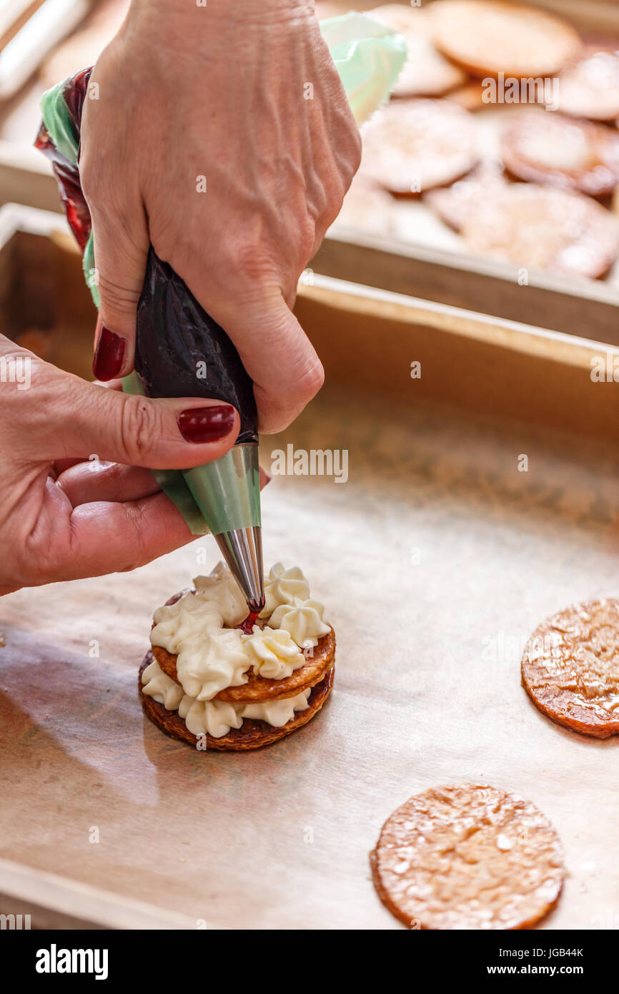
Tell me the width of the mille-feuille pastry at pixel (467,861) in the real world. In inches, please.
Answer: I'd put it at 2.5 inches.
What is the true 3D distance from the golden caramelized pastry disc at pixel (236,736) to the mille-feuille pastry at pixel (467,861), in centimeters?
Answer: Straight line: 9.1 centimeters.
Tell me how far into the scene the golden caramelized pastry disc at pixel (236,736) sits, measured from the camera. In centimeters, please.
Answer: 52.7 centimeters from the camera.
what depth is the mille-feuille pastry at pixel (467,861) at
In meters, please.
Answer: Roughly 0.491 meters from the viewpoint.
